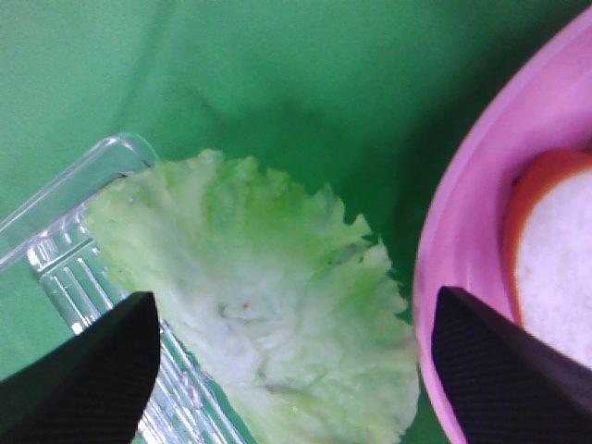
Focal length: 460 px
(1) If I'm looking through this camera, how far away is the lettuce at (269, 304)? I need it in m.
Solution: 0.131m
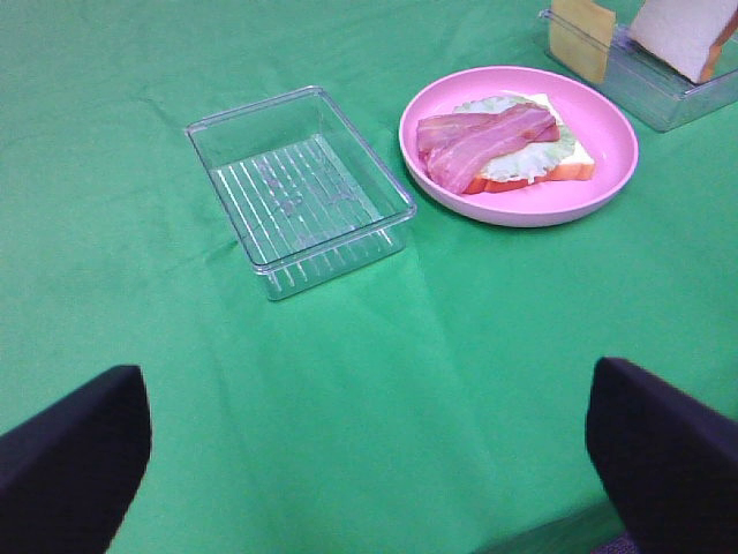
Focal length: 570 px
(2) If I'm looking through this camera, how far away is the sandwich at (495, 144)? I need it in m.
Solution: 0.506m
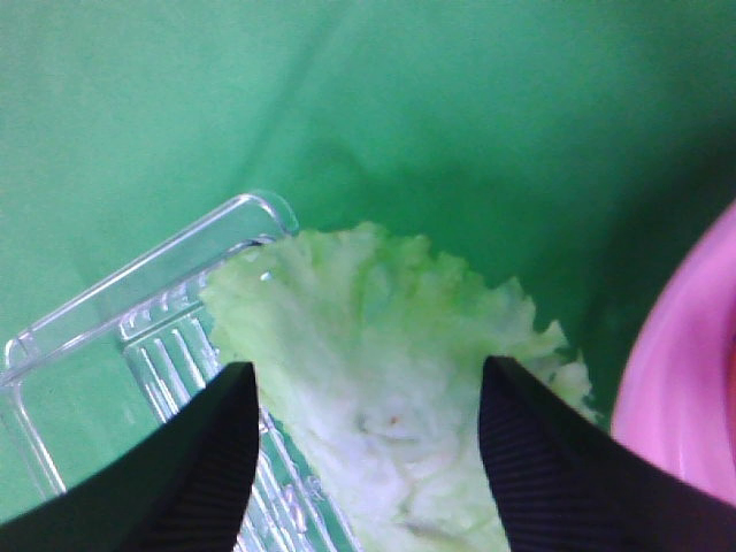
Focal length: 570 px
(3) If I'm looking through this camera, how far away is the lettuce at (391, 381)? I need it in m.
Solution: 0.129m
